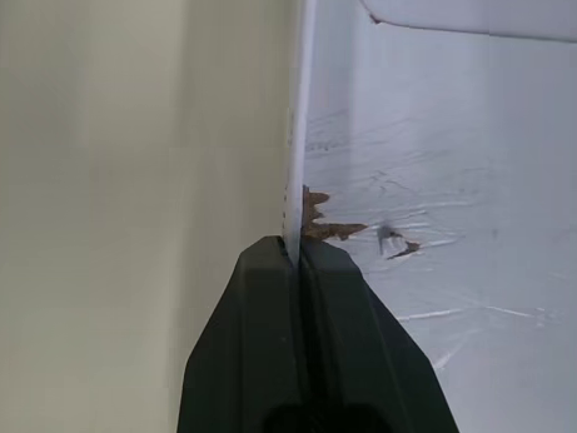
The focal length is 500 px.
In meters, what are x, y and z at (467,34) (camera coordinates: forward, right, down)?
(0.123, 0.043, -0.044)

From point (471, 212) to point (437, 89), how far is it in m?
0.030

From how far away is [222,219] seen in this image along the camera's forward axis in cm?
10.8

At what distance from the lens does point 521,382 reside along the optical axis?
0.126 meters

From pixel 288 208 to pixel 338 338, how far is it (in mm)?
42

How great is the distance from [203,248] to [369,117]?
0.160 feet

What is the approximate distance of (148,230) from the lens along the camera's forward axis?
111 mm

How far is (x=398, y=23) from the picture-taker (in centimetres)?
11.8

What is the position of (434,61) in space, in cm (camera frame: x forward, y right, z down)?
(12.1, 3.5, -3.7)

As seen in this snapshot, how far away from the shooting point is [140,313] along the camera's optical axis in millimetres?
112

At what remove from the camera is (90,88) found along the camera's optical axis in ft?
0.354

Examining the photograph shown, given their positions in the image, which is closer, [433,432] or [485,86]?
[433,432]

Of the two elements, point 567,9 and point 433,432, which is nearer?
point 433,432

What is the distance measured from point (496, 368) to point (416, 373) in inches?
2.73

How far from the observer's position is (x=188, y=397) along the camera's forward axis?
0.061 meters

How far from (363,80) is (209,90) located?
36 millimetres

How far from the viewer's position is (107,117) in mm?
109

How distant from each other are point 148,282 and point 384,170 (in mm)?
61

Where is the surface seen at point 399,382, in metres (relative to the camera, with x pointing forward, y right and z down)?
(0.064, 0.014, 0.021)

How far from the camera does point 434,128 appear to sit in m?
0.121
